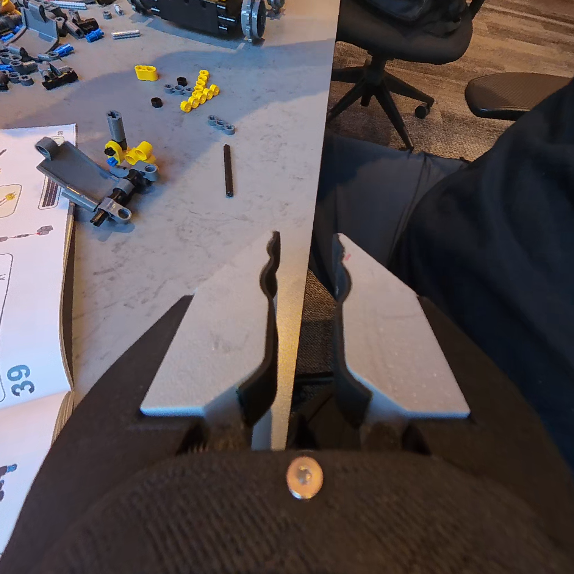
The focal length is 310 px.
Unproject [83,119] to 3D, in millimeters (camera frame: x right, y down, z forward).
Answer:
(-143, -119, 219)

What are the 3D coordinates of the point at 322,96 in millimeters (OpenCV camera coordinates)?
(33, -172, 260)

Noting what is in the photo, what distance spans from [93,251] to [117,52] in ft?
0.682

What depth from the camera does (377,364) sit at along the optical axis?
73mm

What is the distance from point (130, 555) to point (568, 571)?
6.1 centimetres

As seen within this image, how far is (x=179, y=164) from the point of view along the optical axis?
20.8cm

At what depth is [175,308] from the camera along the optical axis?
0.302 ft

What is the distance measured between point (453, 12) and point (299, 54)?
0.931 meters

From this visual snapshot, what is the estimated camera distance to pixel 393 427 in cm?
6.1

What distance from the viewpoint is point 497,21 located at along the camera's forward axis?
6.697 feet

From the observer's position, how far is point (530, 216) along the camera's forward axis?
0.173 meters

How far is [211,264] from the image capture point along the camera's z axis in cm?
17.6

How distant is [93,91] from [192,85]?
73 millimetres

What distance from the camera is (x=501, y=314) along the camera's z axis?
0.598 ft

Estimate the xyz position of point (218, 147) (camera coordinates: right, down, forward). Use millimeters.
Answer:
(-49, -102, 219)

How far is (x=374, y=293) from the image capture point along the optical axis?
0.094 meters
